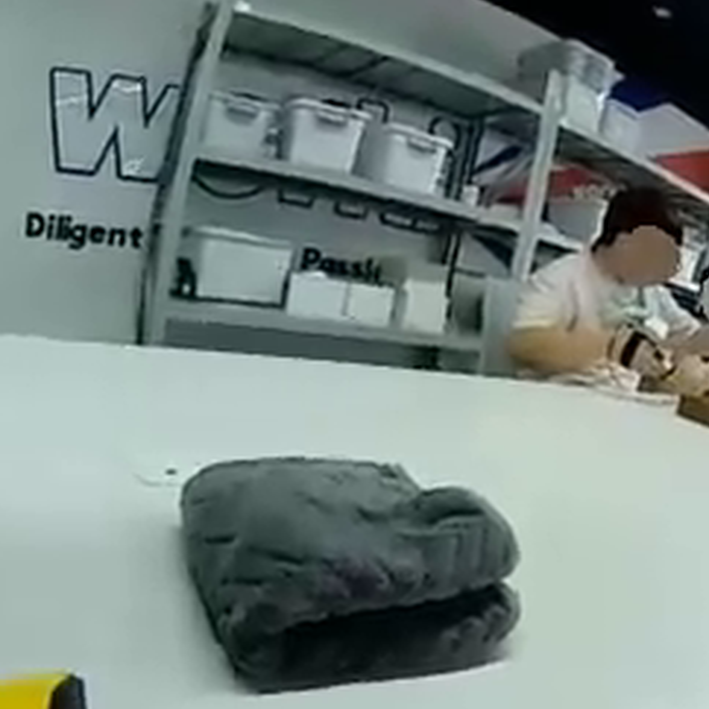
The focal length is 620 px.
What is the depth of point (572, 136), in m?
2.841
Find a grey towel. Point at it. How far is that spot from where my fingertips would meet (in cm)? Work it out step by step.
Where the fingertips would meet: at (420, 649), depth ≈ 12.4 cm
Grey towel: at (341, 572), depth ≈ 29.3 cm
Ahead = object depth - fingertip depth = 29.3 - 12.4 = 16.9 cm
Right of the fingertips ≈ -4.2 cm
Down from the fingertips ≈ 2.9 cm
Distance = sqrt(ahead^2 + right^2 + down^2) = sqrt(16.9^2 + (-4.2)^2 + 2.9^2) = 17.7 cm
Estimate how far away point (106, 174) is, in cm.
222.9
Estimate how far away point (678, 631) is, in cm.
38.9
